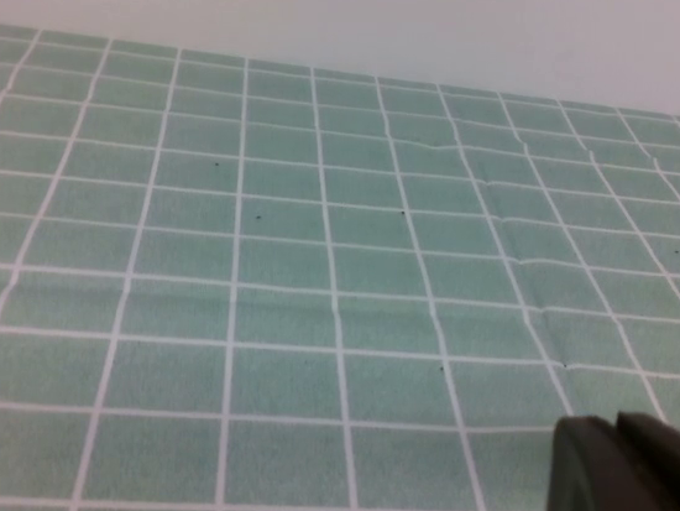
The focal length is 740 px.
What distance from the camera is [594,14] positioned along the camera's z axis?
22.51 inches

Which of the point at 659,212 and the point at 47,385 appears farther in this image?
the point at 659,212

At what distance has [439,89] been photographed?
0.585 m

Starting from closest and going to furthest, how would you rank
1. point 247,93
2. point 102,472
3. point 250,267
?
point 102,472 → point 250,267 → point 247,93

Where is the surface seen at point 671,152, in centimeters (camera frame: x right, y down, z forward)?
(25.0, -7.7, 57.2)

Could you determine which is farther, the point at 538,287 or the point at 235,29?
the point at 235,29

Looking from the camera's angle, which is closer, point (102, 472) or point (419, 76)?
point (102, 472)

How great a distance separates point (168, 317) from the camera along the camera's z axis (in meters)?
0.332

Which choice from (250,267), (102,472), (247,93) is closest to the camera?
(102,472)

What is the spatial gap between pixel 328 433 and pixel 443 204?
193 millimetres

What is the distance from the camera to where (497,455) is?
0.304 metres

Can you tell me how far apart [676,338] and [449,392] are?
0.457ft

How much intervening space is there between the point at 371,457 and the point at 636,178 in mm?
331

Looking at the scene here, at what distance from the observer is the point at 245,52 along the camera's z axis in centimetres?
56.0

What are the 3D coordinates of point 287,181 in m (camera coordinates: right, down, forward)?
(-0.031, -0.043, 0.435)

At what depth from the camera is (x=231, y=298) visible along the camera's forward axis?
1.141ft

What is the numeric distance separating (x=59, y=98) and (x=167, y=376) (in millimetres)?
237

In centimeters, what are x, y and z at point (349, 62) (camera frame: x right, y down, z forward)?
(0.7, -14.7, 57.4)

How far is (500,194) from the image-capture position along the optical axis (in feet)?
1.546

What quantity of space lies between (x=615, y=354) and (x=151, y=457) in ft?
0.740

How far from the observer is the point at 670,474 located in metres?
0.087

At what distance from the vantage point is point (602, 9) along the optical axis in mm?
571
